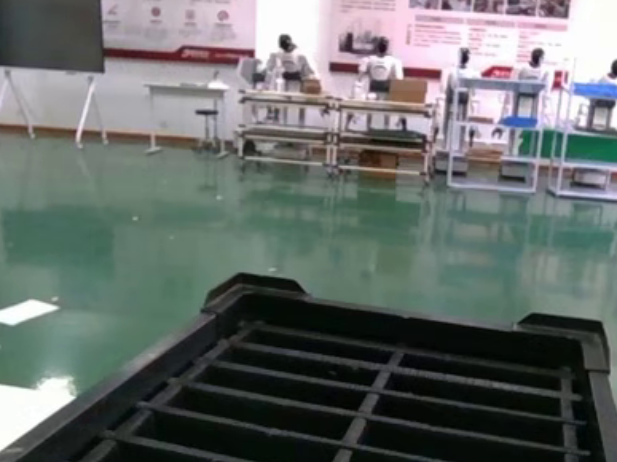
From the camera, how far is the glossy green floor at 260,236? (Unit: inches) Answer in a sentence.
The glossy green floor at 260,236 has a depth from the camera of 160.8 in.
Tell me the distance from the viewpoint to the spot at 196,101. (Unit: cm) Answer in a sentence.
The spot at 196,101 lies at roughly 671.9 cm from the camera.
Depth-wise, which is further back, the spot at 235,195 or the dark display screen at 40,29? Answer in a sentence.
Ranking the spot at 235,195 and the dark display screen at 40,29 by depth, the farther comes out as the dark display screen at 40,29.
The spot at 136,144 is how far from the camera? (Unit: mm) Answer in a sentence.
The distance from the camera to the spot at 136,144 is 7020 mm.
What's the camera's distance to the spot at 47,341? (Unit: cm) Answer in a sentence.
In camera coordinates, the spot at 47,341 has a depth of 253.1 cm.
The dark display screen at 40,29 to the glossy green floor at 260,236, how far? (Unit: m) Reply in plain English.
Straight-line distance, the dark display screen at 40,29 to the glossy green floor at 260,236: 4.015 m.
